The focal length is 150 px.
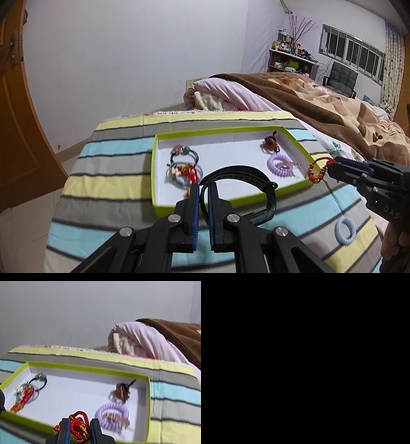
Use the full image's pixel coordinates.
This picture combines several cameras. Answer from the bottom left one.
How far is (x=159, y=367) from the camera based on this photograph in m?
0.368

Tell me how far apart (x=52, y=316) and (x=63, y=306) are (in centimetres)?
12.8

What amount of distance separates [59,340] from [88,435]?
1.294 m

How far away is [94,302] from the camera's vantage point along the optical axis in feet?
4.071

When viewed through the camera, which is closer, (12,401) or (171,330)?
(12,401)

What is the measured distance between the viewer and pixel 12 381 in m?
0.295

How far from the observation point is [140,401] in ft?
0.889

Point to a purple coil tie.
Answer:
[101, 417]

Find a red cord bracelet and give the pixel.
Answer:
(79,426)

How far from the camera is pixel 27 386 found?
0.293m

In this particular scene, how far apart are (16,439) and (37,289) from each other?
1179 millimetres

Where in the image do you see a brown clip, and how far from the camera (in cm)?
[121,392], 26.6 cm

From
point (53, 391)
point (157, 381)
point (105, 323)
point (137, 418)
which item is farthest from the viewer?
point (105, 323)

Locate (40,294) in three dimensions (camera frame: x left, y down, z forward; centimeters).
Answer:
(45.1, -56.1, 109.2)

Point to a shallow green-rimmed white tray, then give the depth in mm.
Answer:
[145, 437], 180 mm

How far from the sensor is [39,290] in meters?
1.072

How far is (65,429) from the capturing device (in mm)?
90

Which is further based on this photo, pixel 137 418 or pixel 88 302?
pixel 88 302

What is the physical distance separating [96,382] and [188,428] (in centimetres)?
20.3

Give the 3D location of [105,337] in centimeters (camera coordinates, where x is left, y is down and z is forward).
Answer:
(-4.8, -23.6, 142.3)

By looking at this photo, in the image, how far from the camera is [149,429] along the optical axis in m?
0.219
